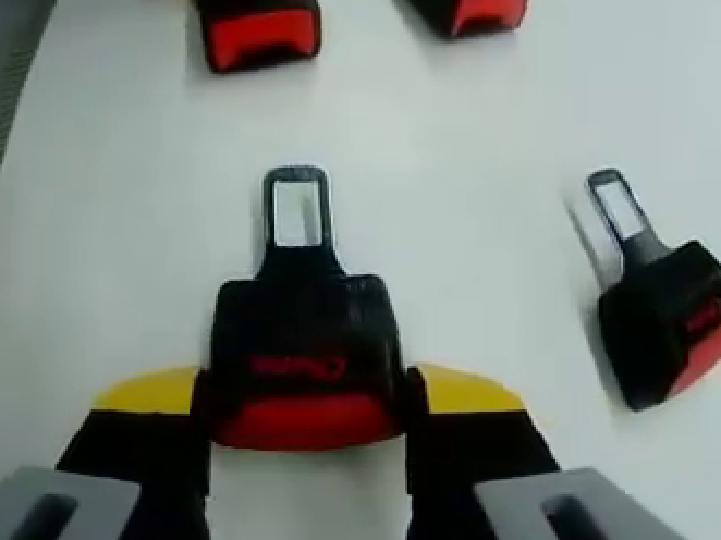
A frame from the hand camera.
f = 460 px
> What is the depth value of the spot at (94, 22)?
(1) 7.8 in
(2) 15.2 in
(1) 7.8 in
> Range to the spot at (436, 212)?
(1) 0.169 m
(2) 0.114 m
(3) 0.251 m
(1) 0.169 m
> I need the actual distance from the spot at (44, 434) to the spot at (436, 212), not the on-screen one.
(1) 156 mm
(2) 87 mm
(1) 156 mm
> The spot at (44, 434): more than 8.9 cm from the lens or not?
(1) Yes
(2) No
(1) Yes
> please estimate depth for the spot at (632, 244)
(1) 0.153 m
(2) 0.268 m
(1) 0.153 m
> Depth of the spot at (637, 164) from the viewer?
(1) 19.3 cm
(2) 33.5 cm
(1) 19.3 cm
